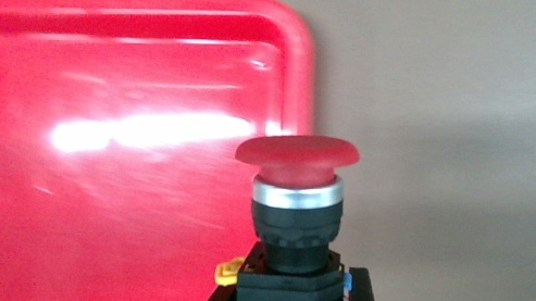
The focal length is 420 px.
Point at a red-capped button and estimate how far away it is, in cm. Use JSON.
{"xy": [294, 162], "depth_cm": 12.1}
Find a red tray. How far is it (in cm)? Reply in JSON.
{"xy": [115, 102], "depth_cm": 31.1}
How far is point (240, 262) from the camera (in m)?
0.15
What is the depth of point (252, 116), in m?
0.31
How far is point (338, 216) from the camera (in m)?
0.13
